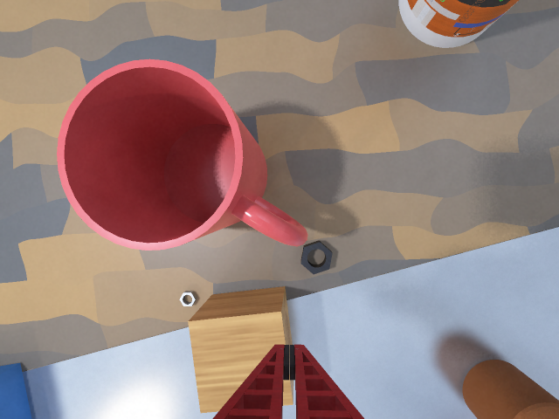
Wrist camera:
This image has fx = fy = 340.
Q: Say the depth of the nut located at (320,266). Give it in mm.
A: 224
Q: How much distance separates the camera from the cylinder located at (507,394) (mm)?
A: 193
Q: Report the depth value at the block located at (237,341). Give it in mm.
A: 184
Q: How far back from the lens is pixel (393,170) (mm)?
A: 228
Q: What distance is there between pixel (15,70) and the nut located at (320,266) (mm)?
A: 257
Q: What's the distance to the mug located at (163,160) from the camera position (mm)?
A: 229
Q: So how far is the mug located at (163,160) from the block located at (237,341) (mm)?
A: 128
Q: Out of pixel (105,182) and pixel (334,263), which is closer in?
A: pixel (105,182)
